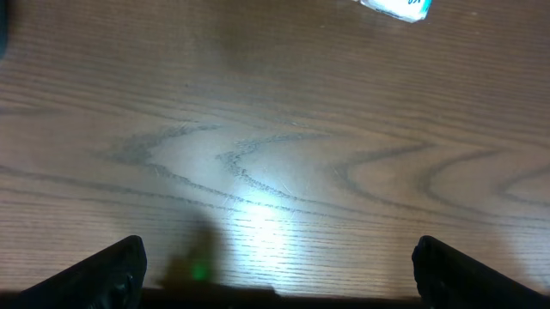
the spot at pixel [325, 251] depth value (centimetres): 31
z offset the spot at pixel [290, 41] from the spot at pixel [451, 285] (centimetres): 18
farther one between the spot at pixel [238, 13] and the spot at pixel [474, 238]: spot at pixel [474, 238]
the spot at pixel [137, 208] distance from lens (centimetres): 28
